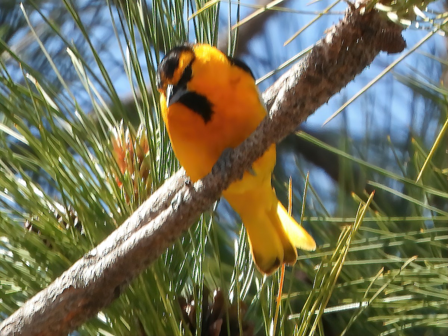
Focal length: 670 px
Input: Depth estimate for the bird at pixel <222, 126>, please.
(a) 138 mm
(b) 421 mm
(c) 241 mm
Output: b
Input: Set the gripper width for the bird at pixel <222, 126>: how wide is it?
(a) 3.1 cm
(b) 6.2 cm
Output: b
